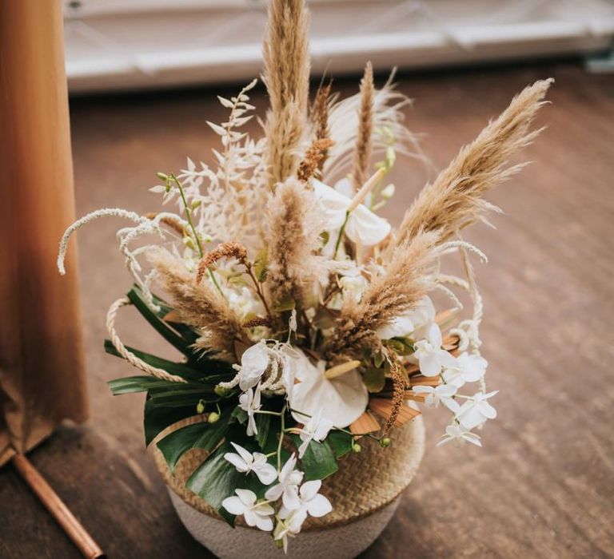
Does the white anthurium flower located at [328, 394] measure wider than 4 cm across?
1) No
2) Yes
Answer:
2) Yes
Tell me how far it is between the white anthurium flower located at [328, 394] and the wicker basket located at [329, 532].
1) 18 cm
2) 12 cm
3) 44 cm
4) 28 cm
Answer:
1) 18 cm
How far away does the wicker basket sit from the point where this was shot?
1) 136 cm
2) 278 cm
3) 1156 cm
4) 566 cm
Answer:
1) 136 cm
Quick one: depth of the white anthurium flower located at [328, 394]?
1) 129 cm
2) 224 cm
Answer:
1) 129 cm
